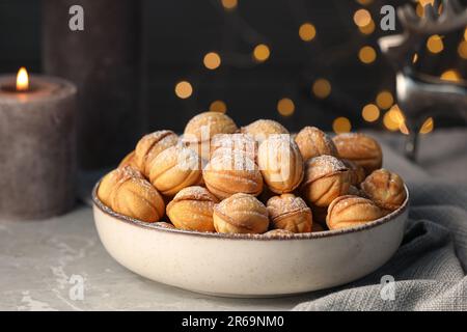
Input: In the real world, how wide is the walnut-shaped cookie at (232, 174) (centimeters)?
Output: 4.0cm
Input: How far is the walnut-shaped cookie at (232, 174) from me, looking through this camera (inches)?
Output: 33.7in
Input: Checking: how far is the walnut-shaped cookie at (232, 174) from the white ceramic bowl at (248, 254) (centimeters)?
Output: 5.8cm
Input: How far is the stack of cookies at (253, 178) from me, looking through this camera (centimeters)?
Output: 85.8cm
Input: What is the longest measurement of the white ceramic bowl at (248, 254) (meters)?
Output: 0.187m
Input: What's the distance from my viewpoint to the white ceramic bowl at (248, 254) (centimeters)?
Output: 83.1cm
